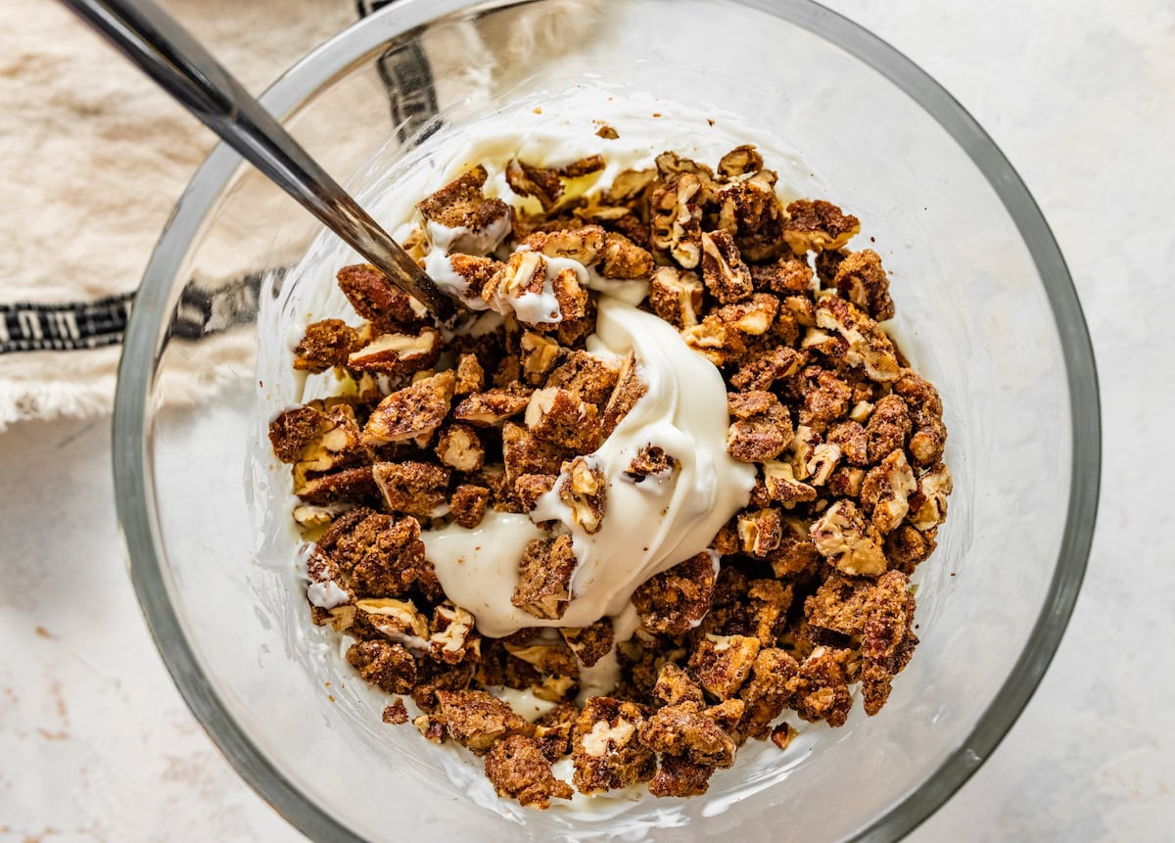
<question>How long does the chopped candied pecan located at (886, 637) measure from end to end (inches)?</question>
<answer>approximately 1.3 in</answer>
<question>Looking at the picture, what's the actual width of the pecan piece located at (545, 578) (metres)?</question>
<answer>approximately 0.012 m</answer>
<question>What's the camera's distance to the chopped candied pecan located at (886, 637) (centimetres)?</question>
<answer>approximately 34.6 cm</answer>
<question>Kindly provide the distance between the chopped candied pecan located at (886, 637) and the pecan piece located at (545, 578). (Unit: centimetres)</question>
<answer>approximately 7.6 cm</answer>
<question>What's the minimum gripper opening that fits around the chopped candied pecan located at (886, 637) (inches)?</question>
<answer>approximately 0.5 in</answer>
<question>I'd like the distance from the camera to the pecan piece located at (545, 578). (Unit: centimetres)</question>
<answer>approximately 35.4 cm</answer>
